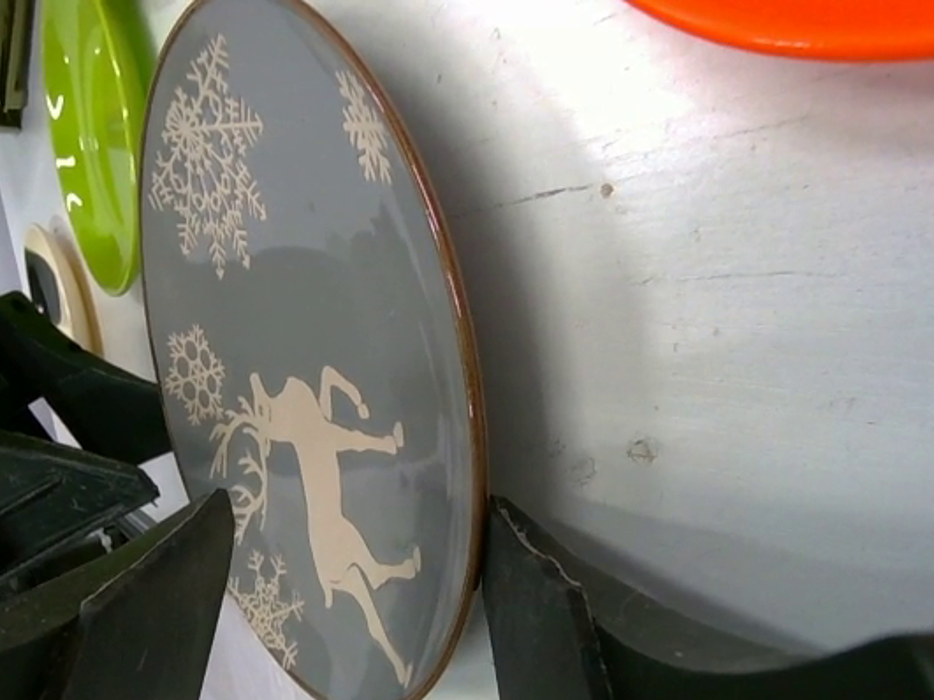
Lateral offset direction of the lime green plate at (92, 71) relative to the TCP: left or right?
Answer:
left
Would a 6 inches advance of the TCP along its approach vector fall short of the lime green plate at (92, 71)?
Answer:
Yes.
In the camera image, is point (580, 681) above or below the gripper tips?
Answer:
Below.
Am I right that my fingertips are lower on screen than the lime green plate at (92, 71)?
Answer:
Yes.
